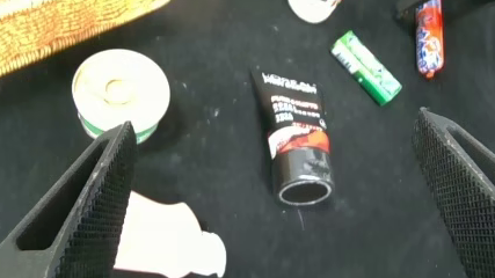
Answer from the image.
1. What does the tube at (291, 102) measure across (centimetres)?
roughly 4.9 centimetres
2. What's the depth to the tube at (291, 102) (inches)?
roughly 12.7 inches
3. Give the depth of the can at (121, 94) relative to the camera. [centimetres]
roughly 26.3 centimetres
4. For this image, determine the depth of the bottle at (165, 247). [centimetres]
roughly 24.3 centimetres
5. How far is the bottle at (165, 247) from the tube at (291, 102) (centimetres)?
roughly 15.9 centimetres
